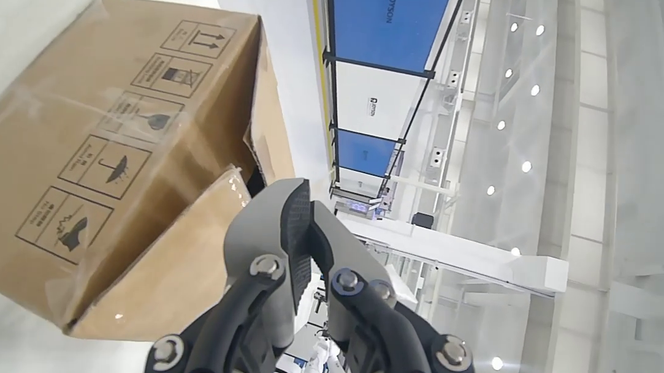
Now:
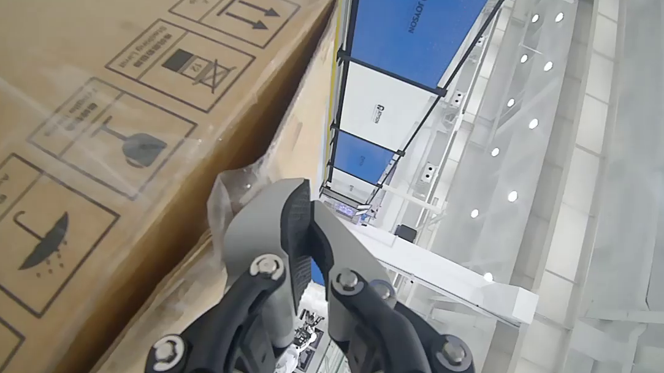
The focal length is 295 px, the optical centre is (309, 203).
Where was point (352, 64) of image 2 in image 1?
[338, 63]
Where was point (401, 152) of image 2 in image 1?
[402, 140]
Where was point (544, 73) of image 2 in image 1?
[537, 38]
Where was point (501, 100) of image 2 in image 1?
[499, 73]
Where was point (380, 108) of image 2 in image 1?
[373, 100]
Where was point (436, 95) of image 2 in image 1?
[426, 79]
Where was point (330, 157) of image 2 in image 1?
[334, 156]
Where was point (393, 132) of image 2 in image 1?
[391, 122]
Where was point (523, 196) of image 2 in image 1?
[536, 164]
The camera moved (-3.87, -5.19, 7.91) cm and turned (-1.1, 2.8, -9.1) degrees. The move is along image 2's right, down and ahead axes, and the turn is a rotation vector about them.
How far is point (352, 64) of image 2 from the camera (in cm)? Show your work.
Same point in image 1: (338, 63)
Lens distortion: small
Without the rotation = (338, 63) rotated by (1.1, -2.8, 9.1) degrees = (346, 62)
Disparity in x = 346 − 352 = -6 px, too small to triangulate
Depth by eye ≈ 305.2 cm
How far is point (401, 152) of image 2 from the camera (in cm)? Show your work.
Same point in image 1: (402, 140)
Lens distortion: small
Without the rotation = (402, 140) rotated by (1.1, -2.8, 9.1) degrees = (396, 149)
Disparity in x = 396 − 401 = -5 px, too small to triangulate
Depth by eye ≈ 413.8 cm
